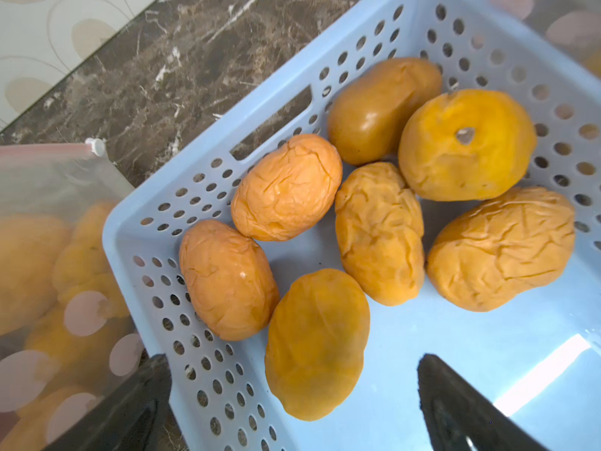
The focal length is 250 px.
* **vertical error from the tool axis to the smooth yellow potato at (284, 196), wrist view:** 1.1 inches up
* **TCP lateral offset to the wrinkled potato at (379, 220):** 2.0 inches to the right
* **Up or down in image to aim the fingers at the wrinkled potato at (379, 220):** up
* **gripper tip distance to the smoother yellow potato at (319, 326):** 1.9 inches
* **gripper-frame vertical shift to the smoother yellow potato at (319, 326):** 1.0 inches down
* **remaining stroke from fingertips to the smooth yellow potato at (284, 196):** 3.6 inches
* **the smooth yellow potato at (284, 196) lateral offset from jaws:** 0.3 inches to the left
